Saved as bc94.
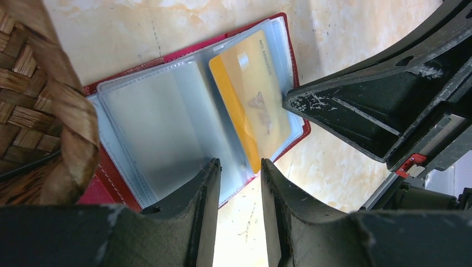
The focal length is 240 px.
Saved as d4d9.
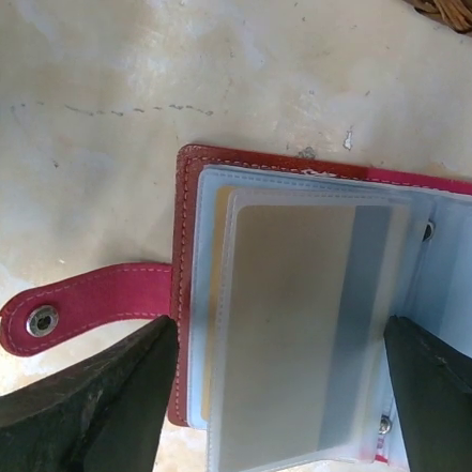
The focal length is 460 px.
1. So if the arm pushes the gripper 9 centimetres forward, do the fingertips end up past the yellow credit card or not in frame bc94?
yes
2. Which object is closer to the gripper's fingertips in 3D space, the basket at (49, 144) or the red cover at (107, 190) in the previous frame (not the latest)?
red cover
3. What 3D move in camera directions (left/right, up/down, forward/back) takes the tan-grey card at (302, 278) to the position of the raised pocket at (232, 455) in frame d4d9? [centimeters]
left: 2.2; down: 5.7; forward: 1.1
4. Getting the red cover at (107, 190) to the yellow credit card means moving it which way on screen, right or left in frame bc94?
right
